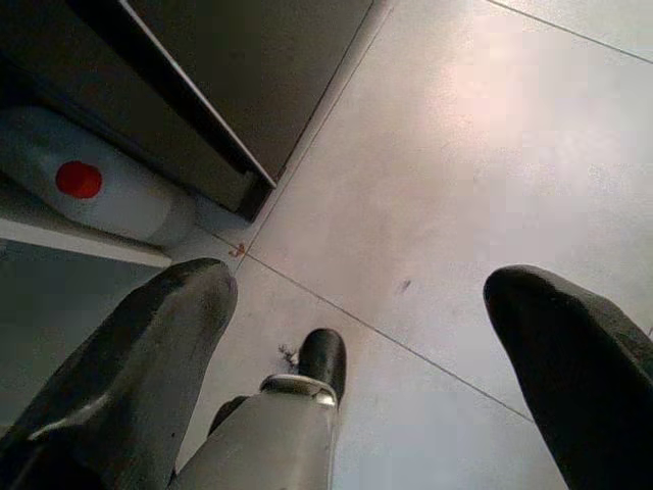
**Question:** Which one is closer up, the spot at pixel column 448, row 216 or the spot at pixel column 141, row 299?
**Answer:** the spot at pixel column 141, row 299

**Question:** Pick the farther one: the spot at pixel column 205, row 330 or the spot at pixel column 448, row 311.
**Answer:** the spot at pixel column 448, row 311

**Question:** Checking: how far is the spot at pixel column 576, row 390 from my camera right now?
**Answer:** 7.1 cm

**Question:** I wonder if the spot at pixel column 124, row 193 is further away from the camera than the spot at pixel column 446, row 127.
**Answer:** no

**Question:** how far is the spot at pixel column 205, row 330 from the spot at pixel column 124, row 193 in real life
**Answer:** 46.3 cm

